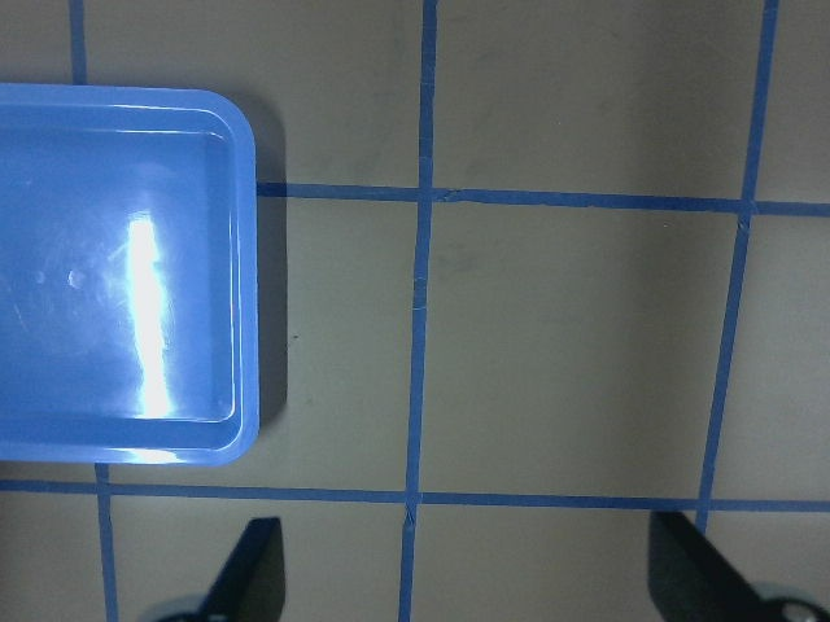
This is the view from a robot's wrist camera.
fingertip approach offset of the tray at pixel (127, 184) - 0.285 metres
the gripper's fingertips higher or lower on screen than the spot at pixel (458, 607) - higher
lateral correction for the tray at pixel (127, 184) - left
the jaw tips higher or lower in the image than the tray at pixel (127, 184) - lower
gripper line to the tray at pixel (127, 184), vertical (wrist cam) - 0.124 metres up
